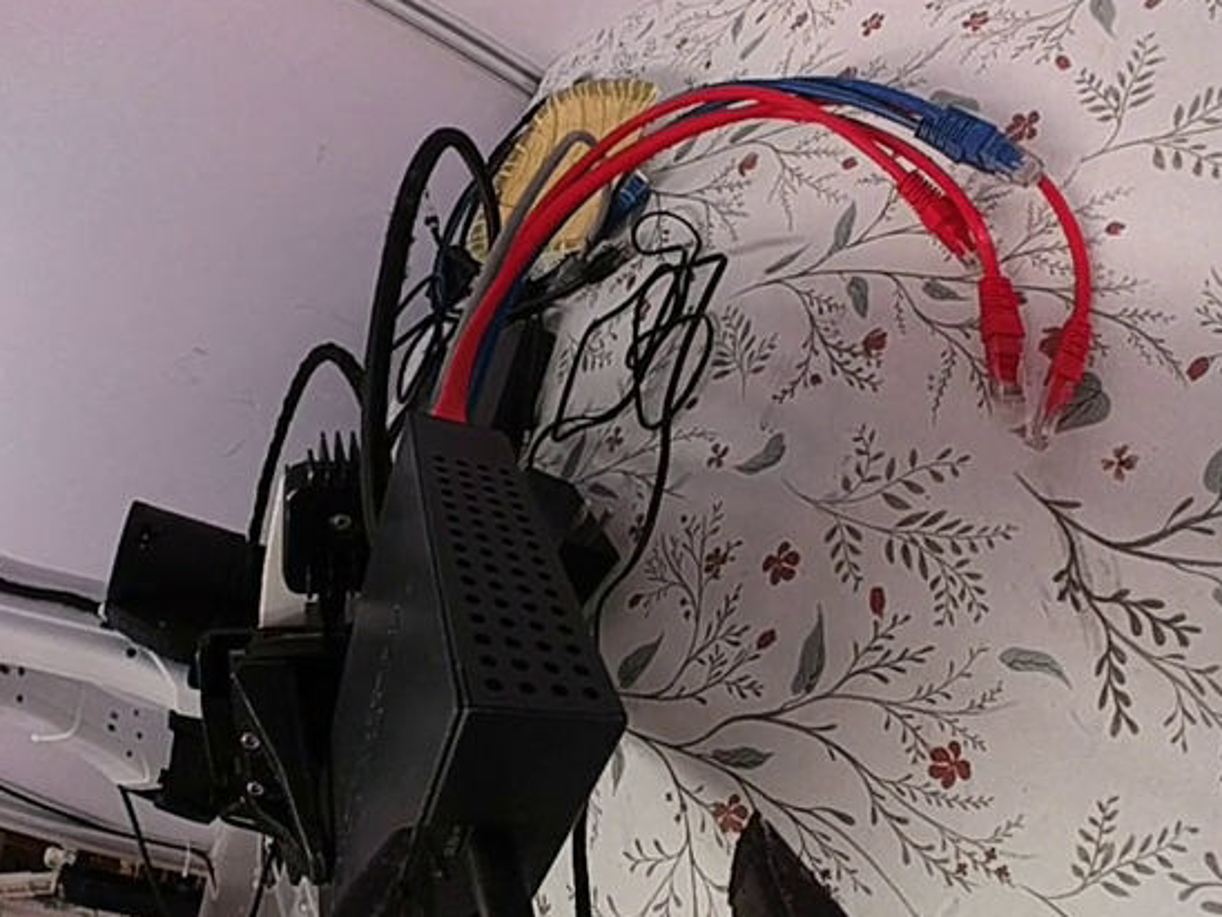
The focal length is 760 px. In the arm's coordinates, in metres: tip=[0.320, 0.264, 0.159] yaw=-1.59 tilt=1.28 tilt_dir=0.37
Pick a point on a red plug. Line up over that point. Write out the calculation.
Red plug: at (1000, 309)
Where the gripper would land: (1009, 857)
Gap right in the image ~ 0.059 m
Gap up in the image ~ 0.153 m
Image right, in the arm's axes = (cos(yaw), sin(yaw)) = (cos(-1.59), sin(-1.59)) = (-0.019, -1.000)
Image up, in the arm's axes = (-sin(yaw), cos(yaw)) = (1.000, -0.019)
Move = gap right * image right + gap up * image up = 0.059 * (-0.019, -1.000) + 0.153 * (1.000, -0.019) = (0.152, -0.062) m
Target = tip + move = (0.320, 0.264) + (0.152, -0.062) = (0.472, 0.202) m
Distance to move = sqrt(0.152**2 + (-0.062)**2) = 0.164 m
Already lined up (within 0.02 m)? 0.164 >= 0.02, so no
